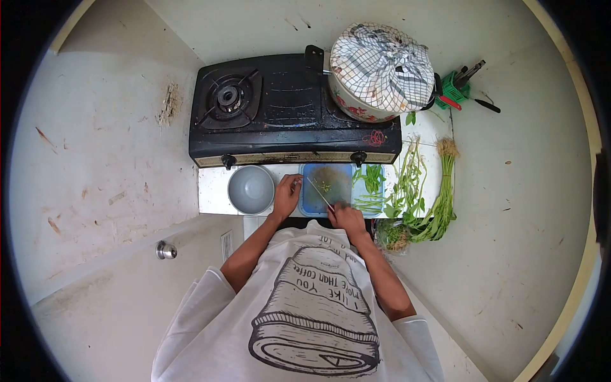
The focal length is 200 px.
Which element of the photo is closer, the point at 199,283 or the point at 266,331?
the point at 266,331

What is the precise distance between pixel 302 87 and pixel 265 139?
0.661ft

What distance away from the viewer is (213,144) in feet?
1.81

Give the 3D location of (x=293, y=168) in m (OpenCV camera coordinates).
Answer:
(-0.057, -0.104, 0.671)

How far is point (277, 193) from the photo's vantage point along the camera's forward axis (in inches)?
23.23

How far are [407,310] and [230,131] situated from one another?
2.284 feet

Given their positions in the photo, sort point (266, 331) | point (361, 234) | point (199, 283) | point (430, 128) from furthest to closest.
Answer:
point (430, 128)
point (361, 234)
point (199, 283)
point (266, 331)

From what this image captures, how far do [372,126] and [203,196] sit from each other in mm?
666

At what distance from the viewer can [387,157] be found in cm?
62.2

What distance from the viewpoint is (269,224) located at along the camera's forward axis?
542mm

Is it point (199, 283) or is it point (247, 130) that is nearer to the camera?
point (199, 283)

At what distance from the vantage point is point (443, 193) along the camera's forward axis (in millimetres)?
674

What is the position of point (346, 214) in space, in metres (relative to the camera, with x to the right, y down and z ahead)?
(0.109, 0.047, 0.574)

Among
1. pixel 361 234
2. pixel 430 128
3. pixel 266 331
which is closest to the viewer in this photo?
pixel 266 331

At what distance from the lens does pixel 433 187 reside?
0.70 metres

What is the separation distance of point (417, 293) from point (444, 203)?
1.900 ft

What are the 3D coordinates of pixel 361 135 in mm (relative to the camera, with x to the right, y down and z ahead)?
(155, -190, 558)

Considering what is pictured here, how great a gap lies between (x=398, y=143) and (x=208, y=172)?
692mm

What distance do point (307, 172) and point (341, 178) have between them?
4.57 inches

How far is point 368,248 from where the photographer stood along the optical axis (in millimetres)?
496

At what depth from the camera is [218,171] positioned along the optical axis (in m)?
0.68

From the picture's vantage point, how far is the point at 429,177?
0.70m
